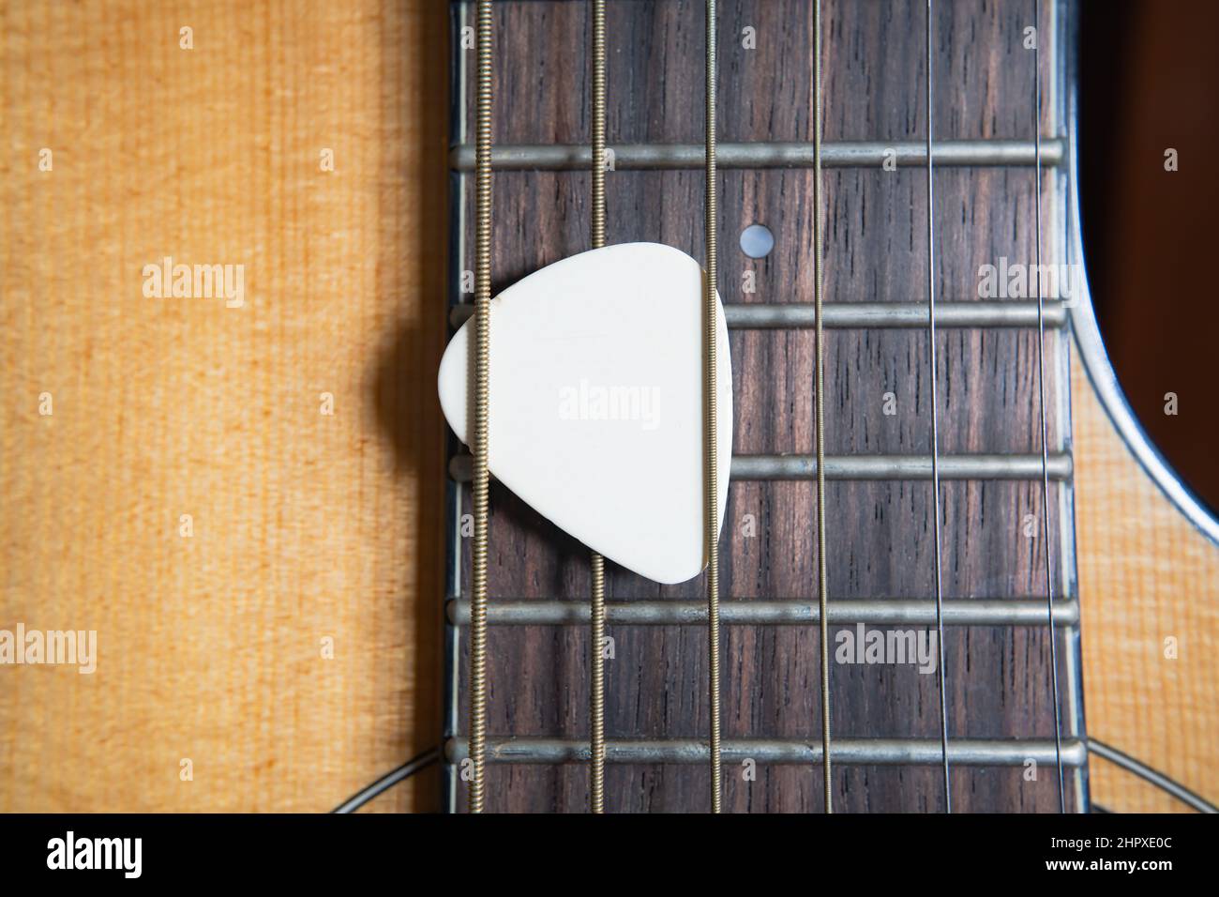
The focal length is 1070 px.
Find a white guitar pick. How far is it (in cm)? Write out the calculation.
Position in the image: (605, 402)
Endpoints: (564, 260), (658, 580)
Size in the image = √((658 - 564)² + (580 - 260)²) = 334 px
Actual size ≈ 2.8 cm
Depth = focal length · actual size / size in the image = 1070 · 2.8 / 334 = 9.0 cm
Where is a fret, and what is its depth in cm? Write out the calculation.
Position in the image: (787, 748)
Endpoints: (445, 748), (1084, 753)
Size in the image = √((1084 - 445)² + (753 - 748)²) = 639 px
Actual size ≈ 5.6 cm
Depth = focal length · actual size / size in the image = 1070 · 5.6 / 639 = 9.4 cm
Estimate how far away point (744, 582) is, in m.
0.096
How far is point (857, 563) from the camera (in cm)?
9.6
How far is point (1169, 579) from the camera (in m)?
0.100
